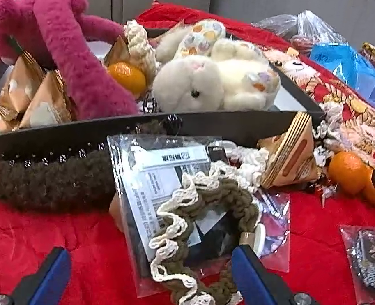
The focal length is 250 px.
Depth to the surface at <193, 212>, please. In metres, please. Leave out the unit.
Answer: 0.113
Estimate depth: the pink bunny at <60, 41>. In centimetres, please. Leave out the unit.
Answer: 13.8
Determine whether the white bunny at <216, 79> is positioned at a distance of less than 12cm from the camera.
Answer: no
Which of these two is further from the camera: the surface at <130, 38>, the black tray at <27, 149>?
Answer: surface at <130, 38>
